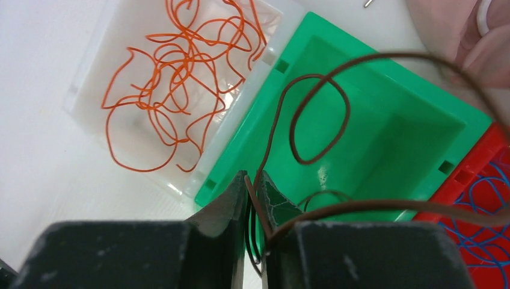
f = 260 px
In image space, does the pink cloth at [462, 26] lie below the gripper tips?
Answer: no
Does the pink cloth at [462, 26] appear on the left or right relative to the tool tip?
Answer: right
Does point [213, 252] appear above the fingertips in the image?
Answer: no
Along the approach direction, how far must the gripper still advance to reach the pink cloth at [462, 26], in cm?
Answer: 9.6 cm
